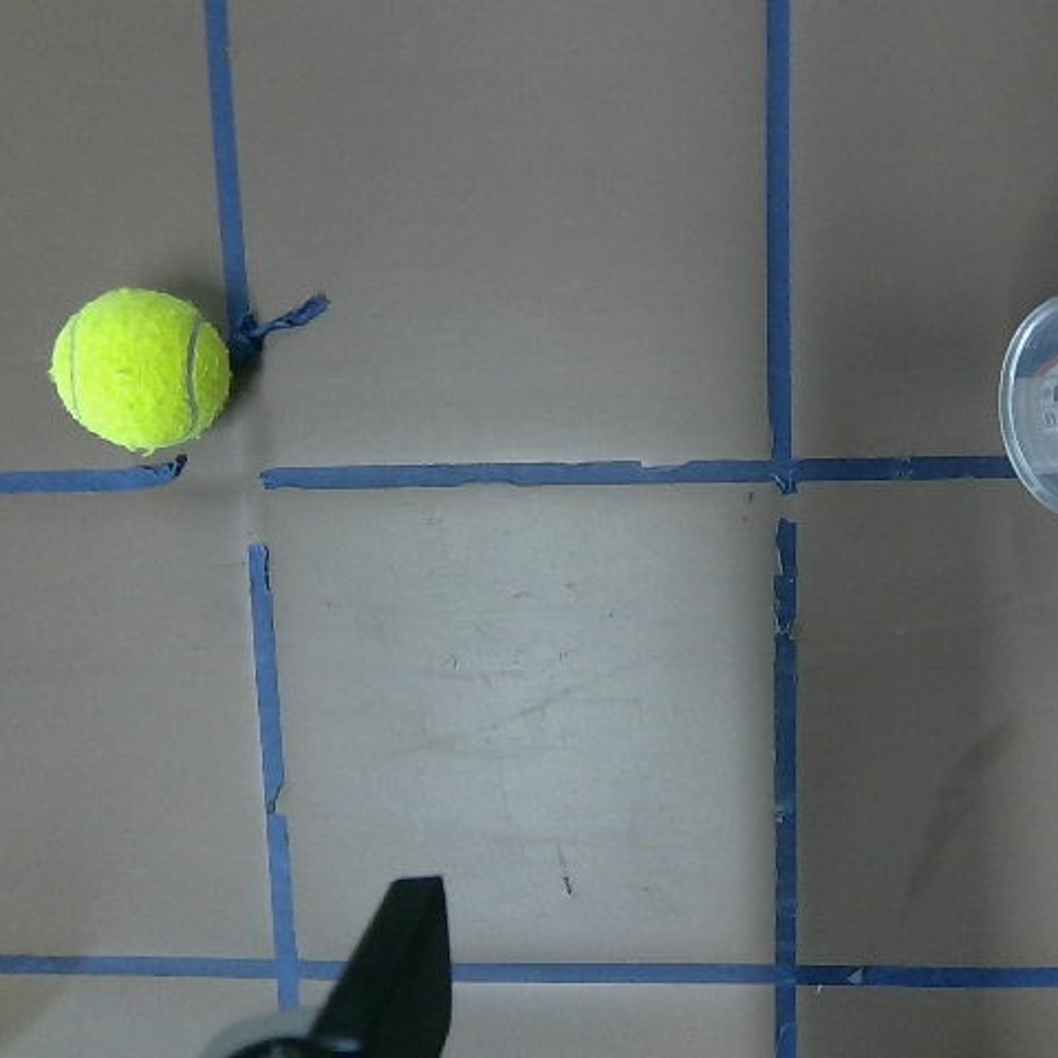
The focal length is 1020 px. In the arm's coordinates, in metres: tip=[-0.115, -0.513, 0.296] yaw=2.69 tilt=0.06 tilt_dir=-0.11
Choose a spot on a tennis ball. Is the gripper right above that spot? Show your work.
Tennis ball: at (139, 373)
Spot straight below the gripper: (735, 576)
Error right in the picture ~ -0.235 m
Error up in the picture ~ 0.092 m
Picture right, in the arm's axes = (cos(yaw), sin(yaw)) = (cos(2.69), sin(2.69)) = (-0.900, 0.436)
Picture up, in the arm's axes = (-sin(yaw), cos(yaw)) = (-0.436, -0.900)
Move = error right * picture right + error up * picture up = -0.235 * (-0.900, 0.436) + 0.092 * (-0.436, -0.900) = (0.171, -0.185) m
Goal = tip + move = (-0.115, -0.513) + (0.171, -0.185) = (0.056, -0.698) m
Length of the move = sqrt(0.171**2 + (-0.185)**2) = 0.252 m
Lined up (within 0.02 m)? 0.252 >= 0.02, so no
